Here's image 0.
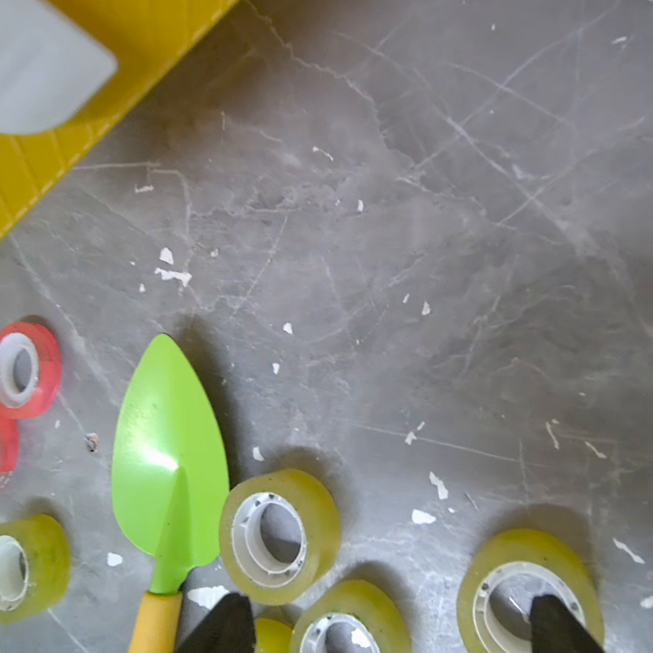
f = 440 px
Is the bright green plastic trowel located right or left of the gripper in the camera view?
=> left
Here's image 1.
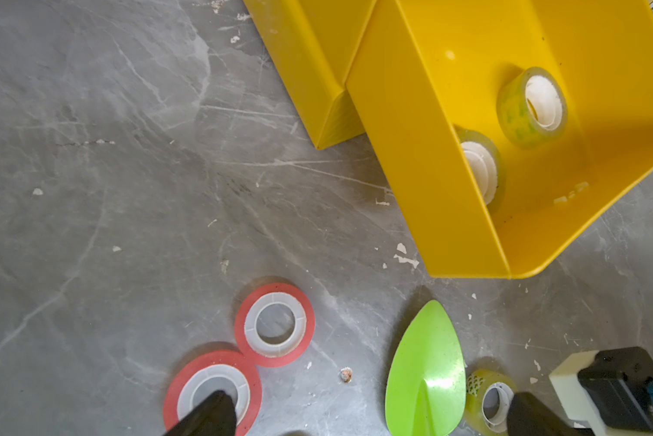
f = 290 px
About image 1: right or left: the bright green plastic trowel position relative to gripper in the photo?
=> right
